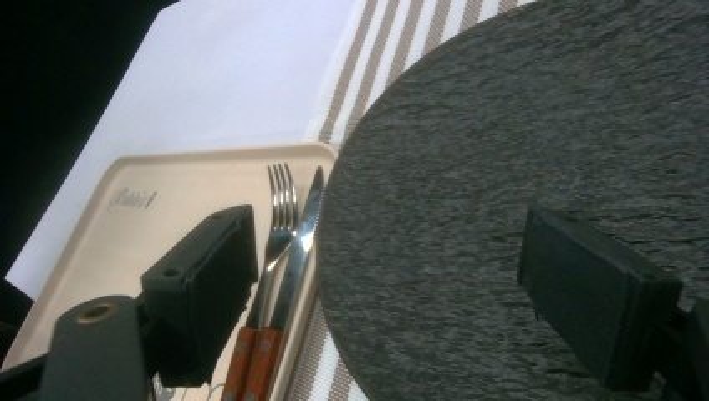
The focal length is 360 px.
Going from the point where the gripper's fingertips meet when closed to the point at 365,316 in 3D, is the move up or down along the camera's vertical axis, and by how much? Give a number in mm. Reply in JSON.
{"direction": "down", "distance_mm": 46}

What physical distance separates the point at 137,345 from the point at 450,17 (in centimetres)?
26.0

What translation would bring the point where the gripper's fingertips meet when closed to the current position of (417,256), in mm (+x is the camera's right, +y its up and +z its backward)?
(21, -20, -58)

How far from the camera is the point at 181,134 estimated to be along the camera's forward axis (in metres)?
0.40

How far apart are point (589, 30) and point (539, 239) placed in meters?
0.14

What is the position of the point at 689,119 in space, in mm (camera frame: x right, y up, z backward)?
(124, 30, -133)

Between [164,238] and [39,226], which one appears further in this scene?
[39,226]

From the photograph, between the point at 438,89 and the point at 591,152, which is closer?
the point at 591,152

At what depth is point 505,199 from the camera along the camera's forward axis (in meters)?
0.16

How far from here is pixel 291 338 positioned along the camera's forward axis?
202mm

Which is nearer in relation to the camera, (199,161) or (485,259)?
(485,259)

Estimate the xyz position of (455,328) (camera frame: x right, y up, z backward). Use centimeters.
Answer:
(4.1, -5.2, -14.8)

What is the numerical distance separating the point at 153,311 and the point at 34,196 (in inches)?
26.73

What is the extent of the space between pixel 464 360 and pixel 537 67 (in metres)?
0.14

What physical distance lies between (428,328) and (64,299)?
41.3cm

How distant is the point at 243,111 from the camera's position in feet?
1.14

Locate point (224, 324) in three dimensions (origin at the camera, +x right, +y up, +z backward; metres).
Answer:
(-0.028, -0.027, -0.080)

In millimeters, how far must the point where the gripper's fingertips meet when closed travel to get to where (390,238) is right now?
69

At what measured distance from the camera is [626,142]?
0.14m

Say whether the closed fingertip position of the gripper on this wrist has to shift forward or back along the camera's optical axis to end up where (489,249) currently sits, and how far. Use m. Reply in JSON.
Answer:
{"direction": "forward", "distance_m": 0.044}

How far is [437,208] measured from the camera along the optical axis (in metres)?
0.18

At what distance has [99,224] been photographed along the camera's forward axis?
1.351 ft

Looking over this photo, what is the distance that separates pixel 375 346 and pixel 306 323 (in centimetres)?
6.0

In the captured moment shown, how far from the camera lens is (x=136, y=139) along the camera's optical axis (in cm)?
46.5

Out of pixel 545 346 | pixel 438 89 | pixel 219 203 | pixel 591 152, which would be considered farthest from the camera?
pixel 219 203

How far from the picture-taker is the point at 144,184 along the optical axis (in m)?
0.39

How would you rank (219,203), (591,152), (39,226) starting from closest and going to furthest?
(591,152)
(219,203)
(39,226)
